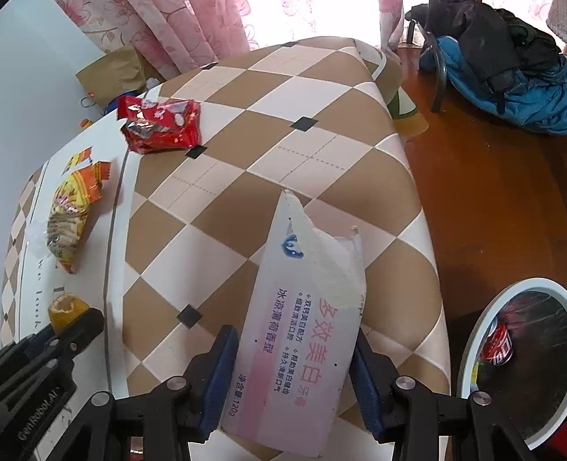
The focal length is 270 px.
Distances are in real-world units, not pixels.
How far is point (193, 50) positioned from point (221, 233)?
2.396ft

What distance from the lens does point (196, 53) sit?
0.625 meters

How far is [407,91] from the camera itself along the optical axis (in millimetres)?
700

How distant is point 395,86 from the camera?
0.918ft

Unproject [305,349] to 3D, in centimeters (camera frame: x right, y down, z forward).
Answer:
(0.8, 4.3, 9.0)

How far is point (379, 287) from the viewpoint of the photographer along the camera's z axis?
0.408 feet

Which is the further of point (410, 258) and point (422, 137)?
point (422, 137)

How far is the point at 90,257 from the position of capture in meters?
0.185

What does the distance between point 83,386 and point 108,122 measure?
283mm

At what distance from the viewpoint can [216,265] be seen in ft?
0.493

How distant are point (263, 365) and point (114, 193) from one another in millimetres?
198

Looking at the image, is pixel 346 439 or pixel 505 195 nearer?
pixel 346 439

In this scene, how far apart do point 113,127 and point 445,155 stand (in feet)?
2.352

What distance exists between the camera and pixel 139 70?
719 millimetres

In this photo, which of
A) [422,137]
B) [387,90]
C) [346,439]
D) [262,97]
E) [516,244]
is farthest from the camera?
[422,137]

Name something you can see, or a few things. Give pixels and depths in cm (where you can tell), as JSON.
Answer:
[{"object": "torn box", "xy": [305, 337], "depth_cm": 9.2}, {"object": "bin", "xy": [522, 368]}]

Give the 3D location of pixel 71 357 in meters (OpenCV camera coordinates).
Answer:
(-0.128, 0.070, 0.108)

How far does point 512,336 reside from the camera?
34.8cm
